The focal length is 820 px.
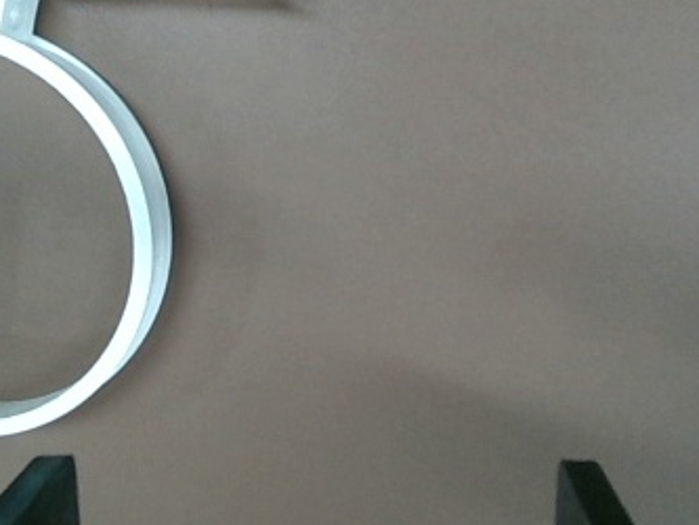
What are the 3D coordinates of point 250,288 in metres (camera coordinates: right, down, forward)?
(-0.039, 0.010, 0.329)

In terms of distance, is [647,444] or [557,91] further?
[647,444]

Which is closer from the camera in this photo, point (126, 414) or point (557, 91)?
point (557, 91)

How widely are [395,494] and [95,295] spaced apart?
0.147 metres

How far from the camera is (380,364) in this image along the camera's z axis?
1.080ft

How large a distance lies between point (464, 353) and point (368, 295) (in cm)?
4.5

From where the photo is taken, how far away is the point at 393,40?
0.992 feet

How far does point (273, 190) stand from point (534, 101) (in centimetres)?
10.6

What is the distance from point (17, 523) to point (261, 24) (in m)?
0.221

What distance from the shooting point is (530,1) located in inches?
11.56

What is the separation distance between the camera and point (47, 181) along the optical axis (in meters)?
0.331

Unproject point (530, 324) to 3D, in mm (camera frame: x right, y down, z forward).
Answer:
(70, 24, 319)

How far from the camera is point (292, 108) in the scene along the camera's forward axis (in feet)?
1.024

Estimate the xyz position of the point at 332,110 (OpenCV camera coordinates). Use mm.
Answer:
(-6, -59, 310)

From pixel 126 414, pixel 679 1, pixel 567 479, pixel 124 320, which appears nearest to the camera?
pixel 567 479

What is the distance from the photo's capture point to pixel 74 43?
31.7cm

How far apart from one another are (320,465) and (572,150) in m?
0.162

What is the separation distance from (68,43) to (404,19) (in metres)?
0.133

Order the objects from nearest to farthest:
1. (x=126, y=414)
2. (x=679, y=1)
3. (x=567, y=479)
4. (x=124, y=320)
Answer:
(x=567, y=479), (x=679, y=1), (x=124, y=320), (x=126, y=414)

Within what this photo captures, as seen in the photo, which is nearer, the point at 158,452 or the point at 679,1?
the point at 679,1

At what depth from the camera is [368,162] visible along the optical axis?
31.3cm

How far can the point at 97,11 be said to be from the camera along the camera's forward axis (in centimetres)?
31.4

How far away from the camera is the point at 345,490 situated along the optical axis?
0.342 meters
